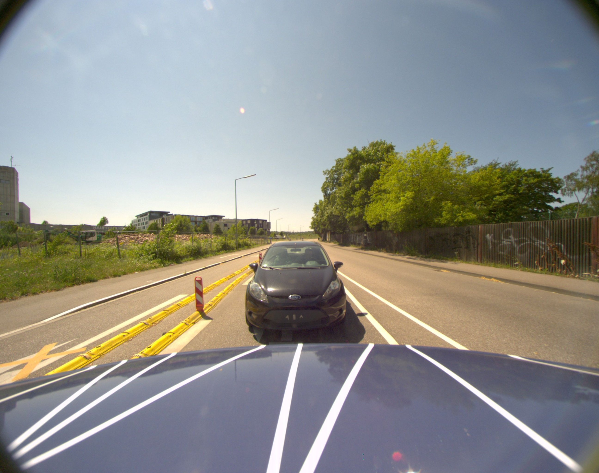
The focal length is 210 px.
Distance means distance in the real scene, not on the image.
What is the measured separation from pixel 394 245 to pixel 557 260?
11.6 metres

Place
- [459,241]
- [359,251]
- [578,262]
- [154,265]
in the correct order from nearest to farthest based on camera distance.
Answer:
1. [578,262]
2. [154,265]
3. [459,241]
4. [359,251]

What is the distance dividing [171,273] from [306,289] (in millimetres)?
9386

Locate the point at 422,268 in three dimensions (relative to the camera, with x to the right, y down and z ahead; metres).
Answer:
(6.71, 1.61, 11.63)

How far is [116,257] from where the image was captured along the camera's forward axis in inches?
521

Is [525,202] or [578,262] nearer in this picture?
[578,262]

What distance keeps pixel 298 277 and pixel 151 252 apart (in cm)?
1152

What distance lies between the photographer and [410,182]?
14.2 metres

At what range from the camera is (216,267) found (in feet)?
40.9

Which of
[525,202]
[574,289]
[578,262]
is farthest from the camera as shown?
[525,202]

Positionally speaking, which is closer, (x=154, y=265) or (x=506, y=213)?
(x=154, y=265)

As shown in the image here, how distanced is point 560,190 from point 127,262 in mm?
81622

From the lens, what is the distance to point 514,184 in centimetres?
4648

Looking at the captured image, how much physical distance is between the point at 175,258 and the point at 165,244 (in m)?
1.31

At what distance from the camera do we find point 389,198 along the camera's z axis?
16776 mm

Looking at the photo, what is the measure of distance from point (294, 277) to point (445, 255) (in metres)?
13.2

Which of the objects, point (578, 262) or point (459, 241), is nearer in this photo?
point (578, 262)

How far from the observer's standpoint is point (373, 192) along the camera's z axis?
19.5 metres

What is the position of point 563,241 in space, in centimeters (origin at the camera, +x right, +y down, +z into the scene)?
(956, 11, 765)

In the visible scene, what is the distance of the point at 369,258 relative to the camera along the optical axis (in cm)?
1656

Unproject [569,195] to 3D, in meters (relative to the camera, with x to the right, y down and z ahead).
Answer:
(60.52, -9.86, 47.30)

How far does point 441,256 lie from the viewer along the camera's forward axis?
13.6 metres

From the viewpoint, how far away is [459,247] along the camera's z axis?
12.2 meters
